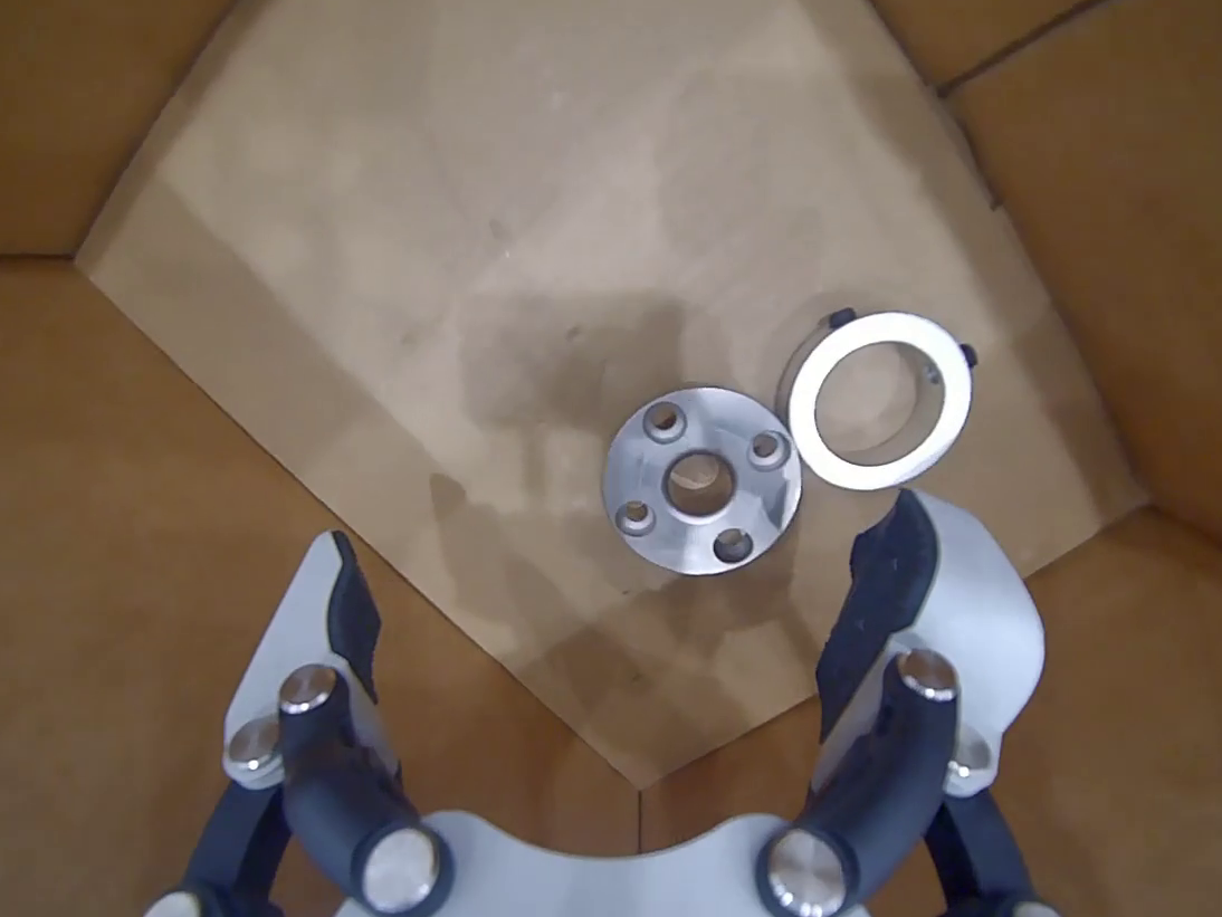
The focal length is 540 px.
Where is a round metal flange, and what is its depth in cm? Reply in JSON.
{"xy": [729, 507], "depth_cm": 15.2}
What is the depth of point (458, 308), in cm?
15.6
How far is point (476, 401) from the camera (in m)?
0.17
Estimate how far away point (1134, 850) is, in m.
0.11
